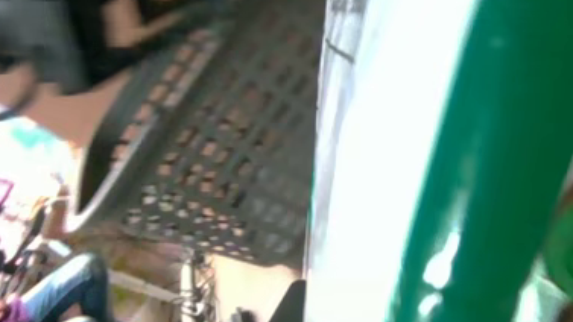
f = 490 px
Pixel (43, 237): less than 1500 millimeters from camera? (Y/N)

N

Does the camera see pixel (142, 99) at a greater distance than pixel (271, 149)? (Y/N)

Y

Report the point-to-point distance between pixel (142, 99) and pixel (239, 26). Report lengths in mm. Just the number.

295

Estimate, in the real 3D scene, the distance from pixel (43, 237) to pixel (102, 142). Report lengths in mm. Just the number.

1648

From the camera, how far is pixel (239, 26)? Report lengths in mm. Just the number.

478

